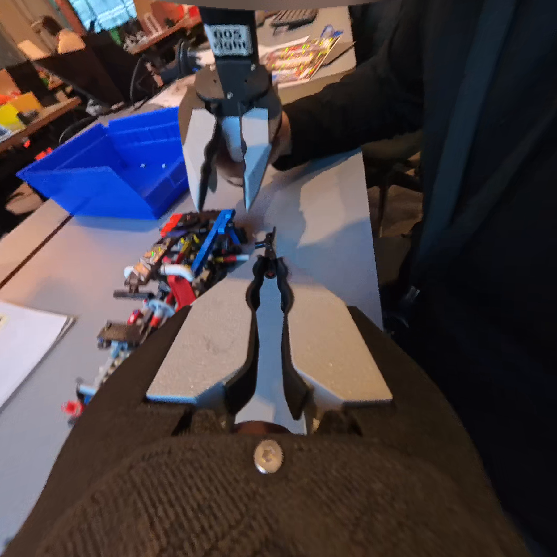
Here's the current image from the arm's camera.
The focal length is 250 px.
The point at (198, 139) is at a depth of 8.8 in.
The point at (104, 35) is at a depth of 88.5 in.
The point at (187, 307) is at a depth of 3.7 in.
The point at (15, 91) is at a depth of 124.6 in.
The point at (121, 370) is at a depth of 2.7 in.
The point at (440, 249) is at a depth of 8.9 in.
